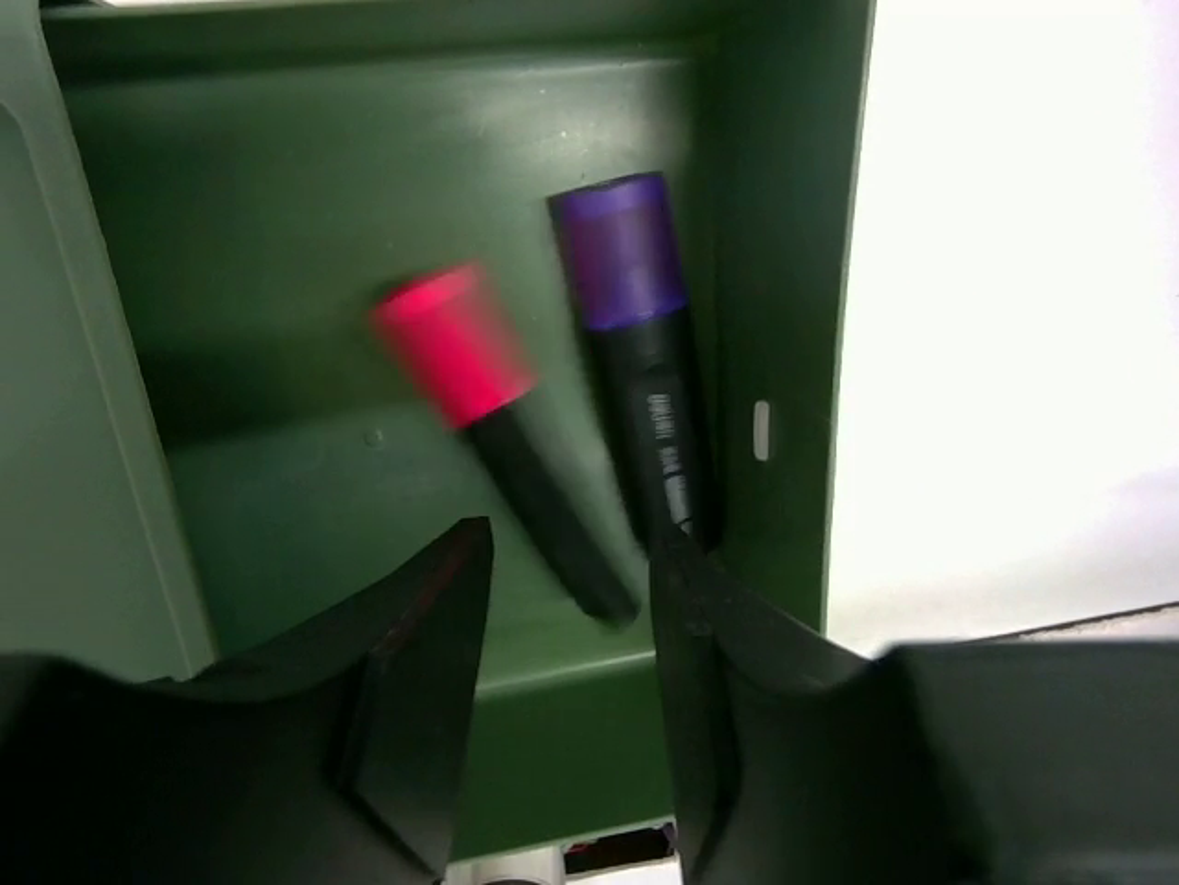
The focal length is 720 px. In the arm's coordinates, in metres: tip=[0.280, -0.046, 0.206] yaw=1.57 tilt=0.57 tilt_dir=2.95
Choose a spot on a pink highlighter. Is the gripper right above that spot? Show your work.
Pink highlighter: pixel (439, 321)
Spot straight below the gripper: (549, 460)
Offset right in the picture ~ -0.026 m
Offset up in the picture ~ 0.038 m
Picture right, in the arm's axes = (cos(yaw), sin(yaw)) = (cos(1.57), sin(1.57)) = (0.001, 1.000)
Picture up, in the arm's axes = (-sin(yaw), cos(yaw)) = (-1.000, 0.001)
Move = offset right * picture right + offset up * picture up = -0.026 * (0.001, 1.000) + 0.038 * (-1.000, 0.001) = (-0.038, -0.026) m
Goal = tip + move = (0.280, -0.046) + (-0.038, -0.026) = (0.242, -0.072) m
Length of the move = sqrt((-0.038)**2 + (-0.026)**2) = 0.046 m
Lined up (within 0.02 m)? 0.046 >= 0.02, so no
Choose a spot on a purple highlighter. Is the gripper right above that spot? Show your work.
Purple highlighter: pixel (616, 231)
Spot straight below the gripper: (549, 460)
Offset right in the picture ~ 0.017 m
Offset up in the picture ~ 0.059 m
Picture right, in the arm's axes = (cos(yaw), sin(yaw)) = (cos(1.57), sin(1.57)) = (0.001, 1.000)
Picture up, in the arm's axes = (-sin(yaw), cos(yaw)) = (-1.000, 0.001)
Move = offset right * picture right + offset up * picture up = 0.017 * (0.001, 1.000) + 0.059 * (-1.000, 0.001) = (-0.059, 0.017) m
Goal = tip + move = (0.280, -0.046) + (-0.059, 0.017) = (0.221, -0.029) m
Length of the move = sqrt((-0.059)**2 + 0.017**2) = 0.061 m
Lined up (within 0.02 m)? 0.061 >= 0.02, so no
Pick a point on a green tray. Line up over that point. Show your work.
Green tray: pixel (288, 157)
Spot straight below the gripper: (549, 460)
Offset right in the picture ~ -0.057 m
Offset up in the picture ~ 0.076 m
Picture right, in the arm's axes = (cos(yaw), sin(yaw)) = (cos(1.57), sin(1.57)) = (0.001, 1.000)
Picture up, in the arm's axes = (-sin(yaw), cos(yaw)) = (-1.000, 0.001)
Move = offset right * picture right + offset up * picture up = -0.057 * (0.001, 1.000) + 0.076 * (-1.000, 0.001) = (-0.076, -0.057) m
Goal = tip + move = (0.280, -0.046) + (-0.076, -0.057) = (0.204, -0.103) m
Length of the move = sqrt((-0.076)**2 + (-0.057)**2) = 0.095 m
Lined up before moving (within 0.02 m)? 0.095 >= 0.02, so no
